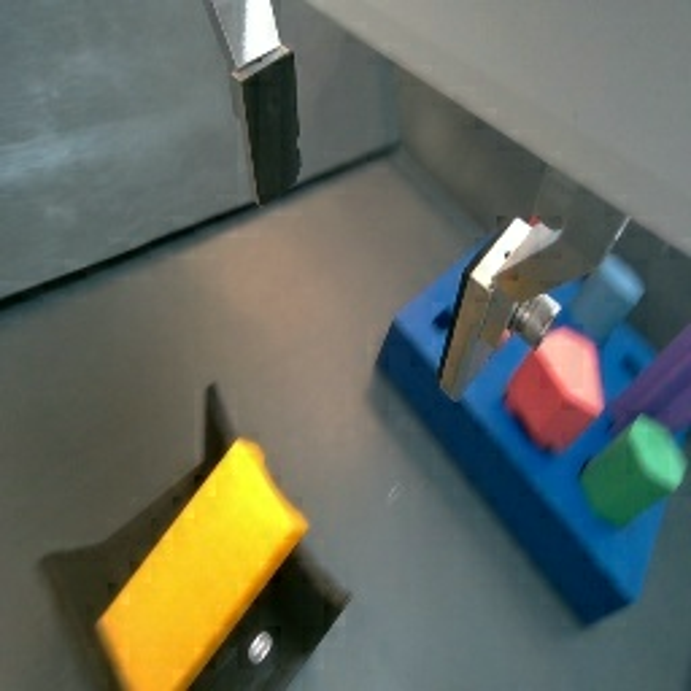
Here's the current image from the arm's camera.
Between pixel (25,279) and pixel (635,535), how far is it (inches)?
approx. 19.0 in

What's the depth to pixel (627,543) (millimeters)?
approx. 306 mm

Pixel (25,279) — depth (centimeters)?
approx. 31.8 cm

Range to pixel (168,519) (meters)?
approx. 0.270 m

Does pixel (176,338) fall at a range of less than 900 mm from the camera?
yes

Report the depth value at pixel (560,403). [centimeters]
approx. 29.7 cm

